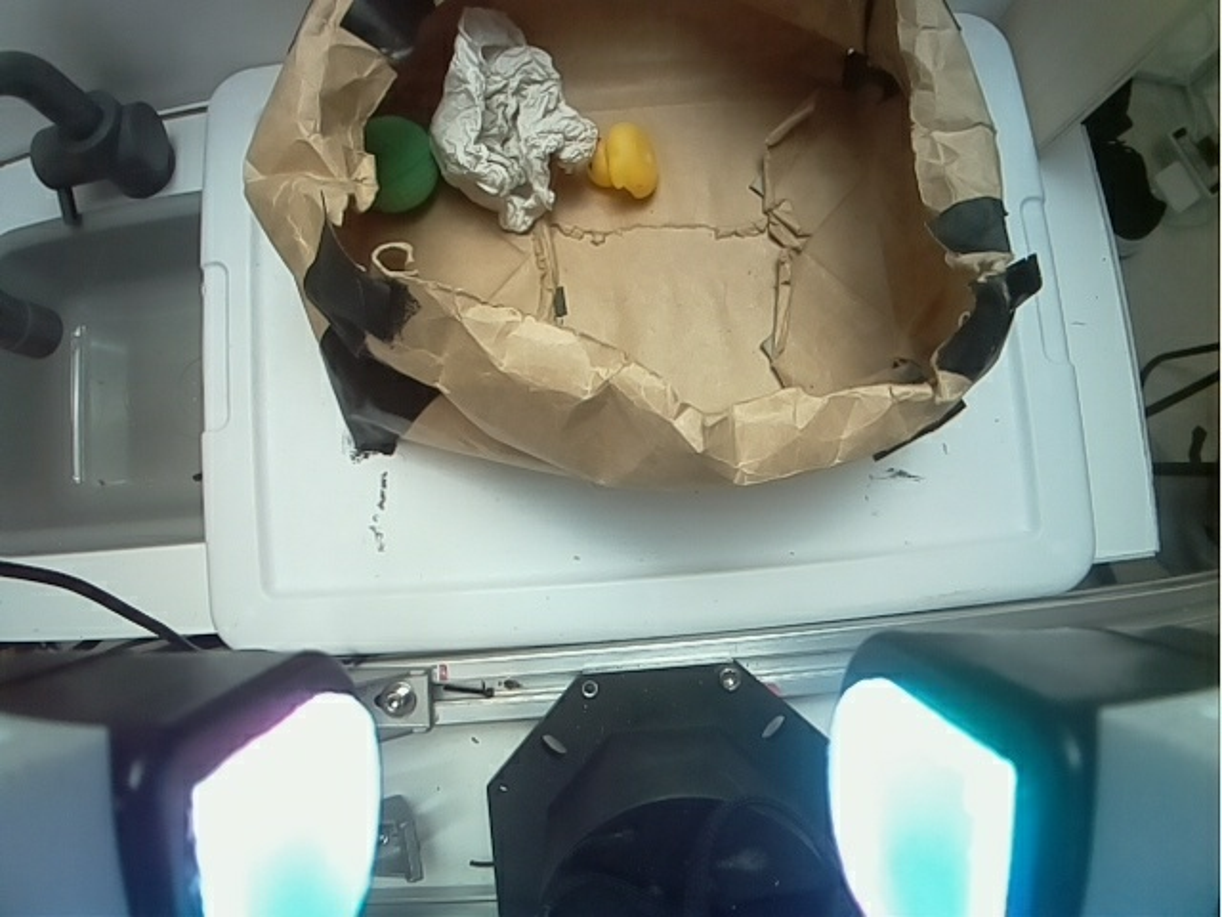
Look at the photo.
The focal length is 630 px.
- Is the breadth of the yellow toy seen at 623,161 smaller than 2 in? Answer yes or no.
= yes
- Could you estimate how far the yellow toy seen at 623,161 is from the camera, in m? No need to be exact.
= 0.28
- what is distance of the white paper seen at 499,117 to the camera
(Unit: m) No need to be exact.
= 0.27
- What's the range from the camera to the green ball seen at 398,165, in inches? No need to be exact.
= 11
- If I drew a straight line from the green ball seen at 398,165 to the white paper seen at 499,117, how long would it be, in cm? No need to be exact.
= 5
